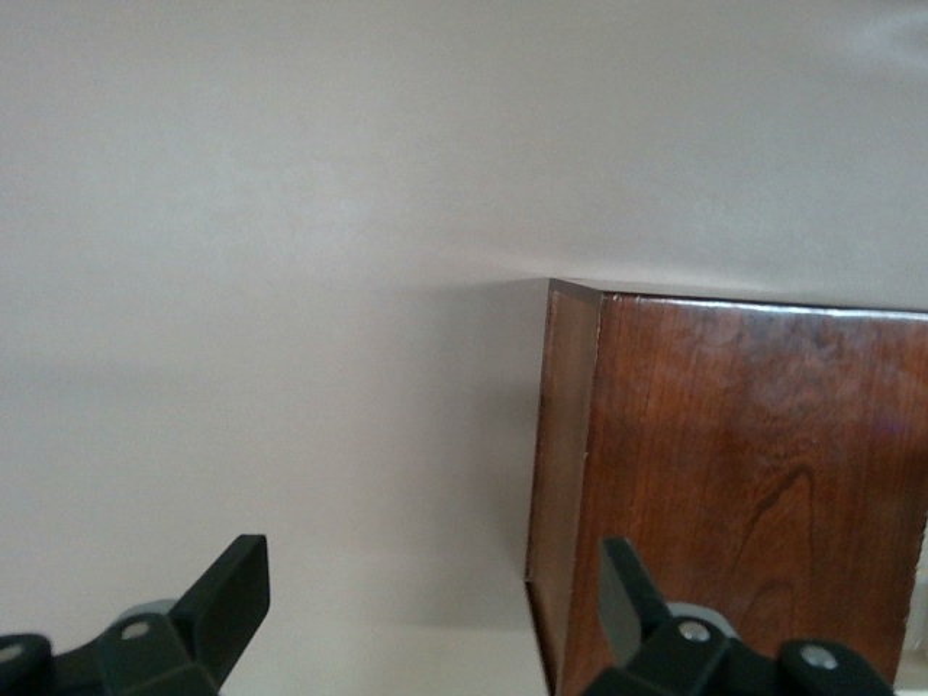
**What's the along-axis gap between the gripper tips and the box at (738,480), in cm? No need to be exact.**
~23 cm

**Is the target, the box at (738,480), left or right of where the fingers are?**
right

